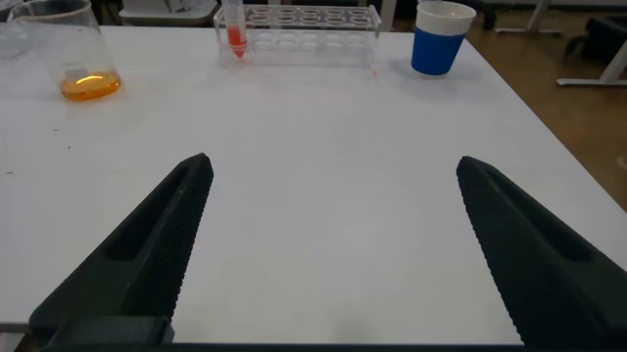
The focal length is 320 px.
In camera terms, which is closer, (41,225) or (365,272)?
(365,272)

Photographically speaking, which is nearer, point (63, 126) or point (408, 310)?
point (408, 310)

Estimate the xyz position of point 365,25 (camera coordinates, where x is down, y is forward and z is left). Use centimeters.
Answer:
(-22.7, 46.7, -8.1)

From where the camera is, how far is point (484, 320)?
22.8 centimetres

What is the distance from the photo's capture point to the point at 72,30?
14.46 inches

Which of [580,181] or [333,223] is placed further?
[580,181]

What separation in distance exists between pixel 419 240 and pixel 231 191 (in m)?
0.182

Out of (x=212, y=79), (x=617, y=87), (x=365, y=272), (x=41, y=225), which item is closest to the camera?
(x=365, y=272)

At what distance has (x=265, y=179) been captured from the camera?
326 millimetres

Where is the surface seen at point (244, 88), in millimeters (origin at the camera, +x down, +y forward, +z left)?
(-132, 459, 97)

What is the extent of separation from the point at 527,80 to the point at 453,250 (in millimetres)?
2321

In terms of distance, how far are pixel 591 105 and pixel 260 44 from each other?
87.39 inches

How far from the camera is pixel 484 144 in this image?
37.6 centimetres

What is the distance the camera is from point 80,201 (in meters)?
0.298

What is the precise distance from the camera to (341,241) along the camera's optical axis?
274 millimetres

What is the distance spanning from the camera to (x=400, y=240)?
27.6 cm

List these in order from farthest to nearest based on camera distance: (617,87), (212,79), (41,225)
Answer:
(617,87), (212,79), (41,225)

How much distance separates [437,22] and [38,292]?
20.48 inches

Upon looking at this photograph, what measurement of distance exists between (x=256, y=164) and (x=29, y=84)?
384 mm

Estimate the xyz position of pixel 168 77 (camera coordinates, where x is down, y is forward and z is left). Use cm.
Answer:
(-15.4, 47.9, 21.5)

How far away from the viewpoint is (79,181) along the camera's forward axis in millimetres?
318

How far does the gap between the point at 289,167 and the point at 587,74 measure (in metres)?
2.722

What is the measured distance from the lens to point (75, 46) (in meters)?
0.378
